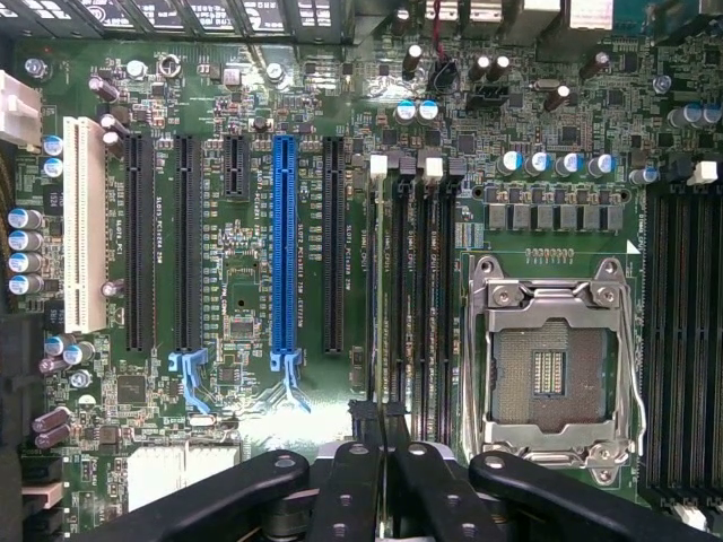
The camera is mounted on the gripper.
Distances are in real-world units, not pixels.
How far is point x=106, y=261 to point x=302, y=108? I'd say 10.7 cm.
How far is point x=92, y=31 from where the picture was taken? Its depth is about 18.4 cm.
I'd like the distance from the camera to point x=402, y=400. Point x=402, y=400 sits about 19.7 cm away.
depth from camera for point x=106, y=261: Roughly 19.1 cm.
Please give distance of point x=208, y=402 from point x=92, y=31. They're about 16.5 cm apart.
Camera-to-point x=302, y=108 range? Somewhere near 19.3 cm.
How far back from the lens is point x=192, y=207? 19.1 cm, roughly.
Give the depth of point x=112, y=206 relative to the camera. It's 19.1 cm away.
